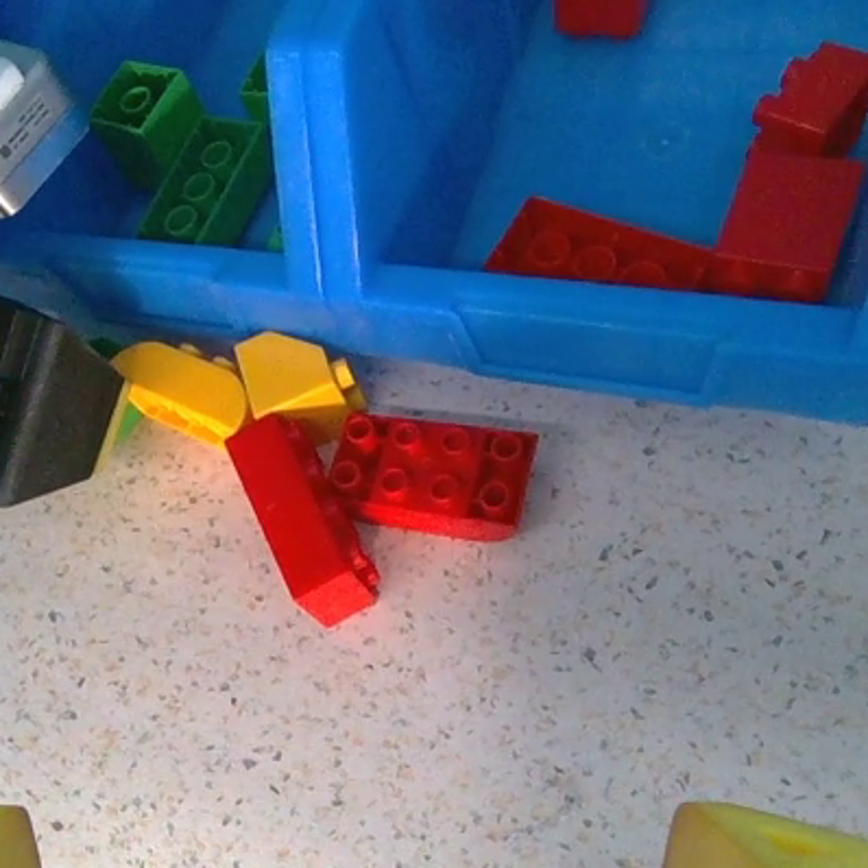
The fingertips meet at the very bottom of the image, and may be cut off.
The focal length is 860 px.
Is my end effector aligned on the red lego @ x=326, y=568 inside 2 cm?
No.

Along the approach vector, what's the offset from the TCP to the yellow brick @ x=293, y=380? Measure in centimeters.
20.5

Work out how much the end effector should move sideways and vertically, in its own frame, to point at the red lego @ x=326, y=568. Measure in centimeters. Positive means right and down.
[-0.5, 4.9]

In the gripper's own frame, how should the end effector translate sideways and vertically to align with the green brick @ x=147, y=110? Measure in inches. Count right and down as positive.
[-3.0, -2.9]

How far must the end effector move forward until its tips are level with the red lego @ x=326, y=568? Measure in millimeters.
153

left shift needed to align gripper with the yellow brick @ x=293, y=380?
Yes.

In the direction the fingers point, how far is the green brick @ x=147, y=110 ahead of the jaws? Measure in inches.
11.9

